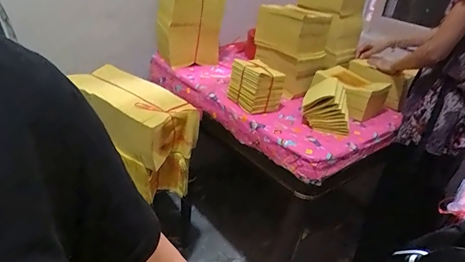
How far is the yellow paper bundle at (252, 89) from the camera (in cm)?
120.2
